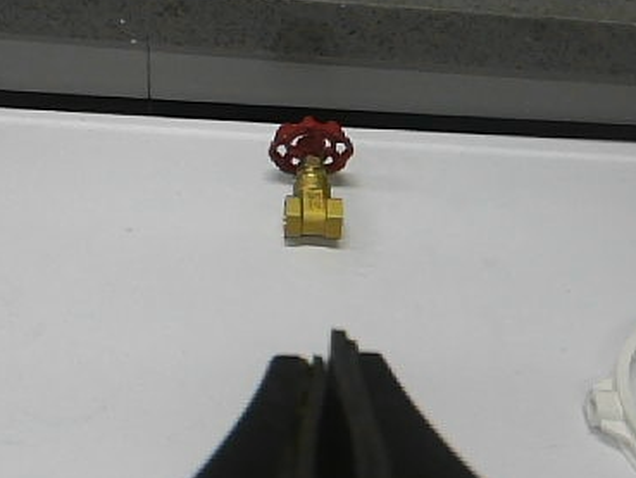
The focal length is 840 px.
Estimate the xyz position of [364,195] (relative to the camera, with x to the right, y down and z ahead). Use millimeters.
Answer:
(30, -27, 537)

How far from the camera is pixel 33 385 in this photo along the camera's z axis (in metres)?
0.405

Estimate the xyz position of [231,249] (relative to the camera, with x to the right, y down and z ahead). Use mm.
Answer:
(-50, 6, 488)

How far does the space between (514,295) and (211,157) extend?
0.213 meters

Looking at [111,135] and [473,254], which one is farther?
[111,135]

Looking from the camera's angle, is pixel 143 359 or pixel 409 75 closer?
pixel 143 359

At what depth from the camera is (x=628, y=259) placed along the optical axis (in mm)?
511

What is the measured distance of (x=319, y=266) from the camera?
484 millimetres

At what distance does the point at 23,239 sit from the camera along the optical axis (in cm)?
47.8

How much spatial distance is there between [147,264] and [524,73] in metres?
0.277

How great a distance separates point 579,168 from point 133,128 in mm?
305

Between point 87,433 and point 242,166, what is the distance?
217 mm

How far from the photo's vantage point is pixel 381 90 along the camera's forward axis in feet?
1.907

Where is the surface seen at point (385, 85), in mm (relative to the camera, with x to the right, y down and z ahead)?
(46, -105, 577)

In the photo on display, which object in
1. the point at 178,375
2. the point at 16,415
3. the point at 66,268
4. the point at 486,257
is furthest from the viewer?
the point at 486,257

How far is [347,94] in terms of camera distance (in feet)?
1.909

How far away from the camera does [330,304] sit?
463 mm

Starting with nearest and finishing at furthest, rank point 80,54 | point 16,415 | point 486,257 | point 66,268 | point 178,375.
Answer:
point 16,415 → point 178,375 → point 66,268 → point 486,257 → point 80,54

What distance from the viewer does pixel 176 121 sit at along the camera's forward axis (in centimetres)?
57.8

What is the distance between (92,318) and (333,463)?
0.344 metres

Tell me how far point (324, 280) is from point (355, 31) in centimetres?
16.9

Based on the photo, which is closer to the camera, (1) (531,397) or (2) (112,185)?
(1) (531,397)

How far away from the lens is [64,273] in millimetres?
461
